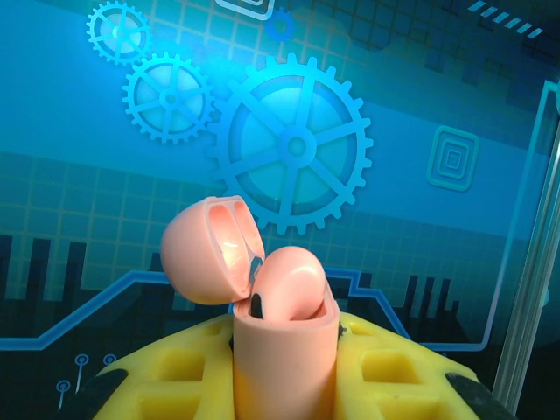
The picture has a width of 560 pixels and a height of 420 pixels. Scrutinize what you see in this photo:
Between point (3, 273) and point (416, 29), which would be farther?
point (416, 29)

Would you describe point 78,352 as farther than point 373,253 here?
No

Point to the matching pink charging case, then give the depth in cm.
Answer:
(284, 359), 6.3 cm

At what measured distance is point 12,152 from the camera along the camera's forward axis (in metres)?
0.43

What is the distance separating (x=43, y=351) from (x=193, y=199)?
0.29 metres

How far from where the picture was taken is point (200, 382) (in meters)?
0.06

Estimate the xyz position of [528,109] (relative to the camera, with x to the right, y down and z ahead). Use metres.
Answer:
(0.526, -0.211, 0.711)

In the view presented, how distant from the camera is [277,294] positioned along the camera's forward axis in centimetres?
7.0

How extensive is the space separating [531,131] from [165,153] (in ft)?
2.44

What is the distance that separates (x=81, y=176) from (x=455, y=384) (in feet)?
1.66

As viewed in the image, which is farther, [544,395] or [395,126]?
[544,395]

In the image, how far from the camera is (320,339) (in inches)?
2.54

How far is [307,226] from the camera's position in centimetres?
58.3

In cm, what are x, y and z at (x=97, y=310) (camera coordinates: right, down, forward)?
(-26.3, 14.5, 48.6)

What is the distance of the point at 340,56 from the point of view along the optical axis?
0.56m

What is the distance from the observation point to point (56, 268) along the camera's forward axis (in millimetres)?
463

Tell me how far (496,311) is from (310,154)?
572 millimetres

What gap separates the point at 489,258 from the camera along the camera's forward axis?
2.396ft
